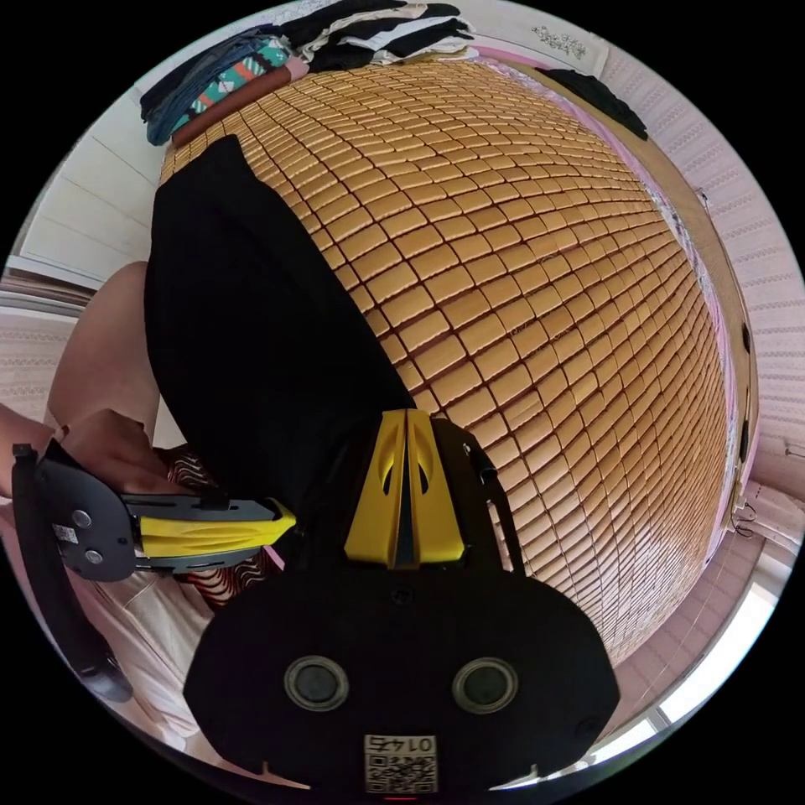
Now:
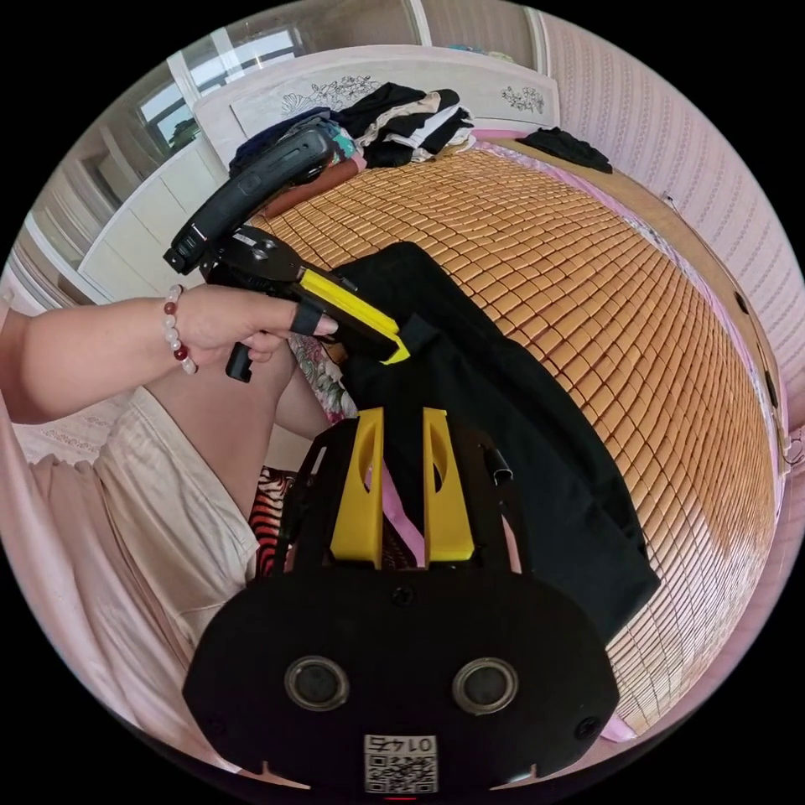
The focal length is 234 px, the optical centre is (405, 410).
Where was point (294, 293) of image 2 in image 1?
moved
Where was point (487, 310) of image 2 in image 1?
[353, 293]
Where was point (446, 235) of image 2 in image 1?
[345, 160]
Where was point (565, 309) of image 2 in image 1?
[493, 300]
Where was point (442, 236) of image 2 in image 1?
[338, 161]
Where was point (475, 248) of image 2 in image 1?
[379, 181]
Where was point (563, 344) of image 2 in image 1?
[462, 362]
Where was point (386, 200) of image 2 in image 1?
[301, 112]
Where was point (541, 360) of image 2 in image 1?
[415, 385]
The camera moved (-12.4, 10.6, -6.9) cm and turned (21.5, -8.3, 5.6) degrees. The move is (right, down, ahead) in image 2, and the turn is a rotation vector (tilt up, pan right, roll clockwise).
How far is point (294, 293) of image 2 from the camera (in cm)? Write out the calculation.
In image 1: it moved, so can't triangulate
Depth ≈ 13.9 cm
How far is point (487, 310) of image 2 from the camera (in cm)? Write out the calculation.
In image 1: (353, 293)
Lens distortion: too large to triangulate
Depth ≈ 27.1 cm
